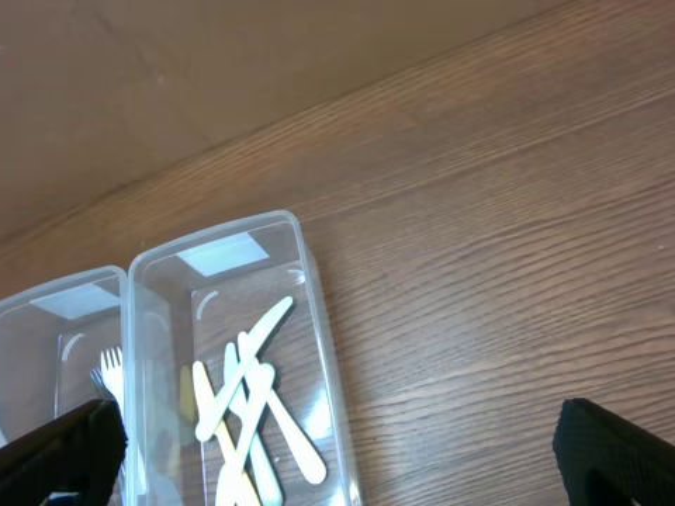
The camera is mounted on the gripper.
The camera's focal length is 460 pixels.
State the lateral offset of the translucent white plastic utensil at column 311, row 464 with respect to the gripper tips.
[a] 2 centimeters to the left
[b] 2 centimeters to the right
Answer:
a
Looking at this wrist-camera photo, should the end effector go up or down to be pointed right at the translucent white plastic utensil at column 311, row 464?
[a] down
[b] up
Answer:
a
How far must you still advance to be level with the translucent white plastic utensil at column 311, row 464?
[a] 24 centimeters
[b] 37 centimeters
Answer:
a
